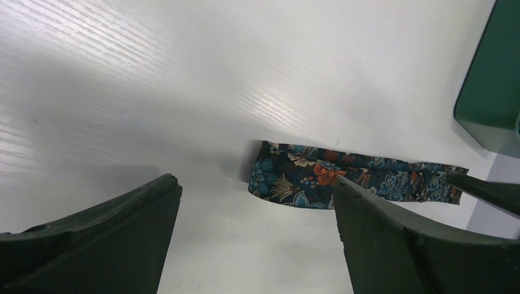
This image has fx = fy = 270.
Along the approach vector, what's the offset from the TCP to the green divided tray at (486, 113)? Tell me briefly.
Still 0.218 m.
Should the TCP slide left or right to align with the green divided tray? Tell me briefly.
right
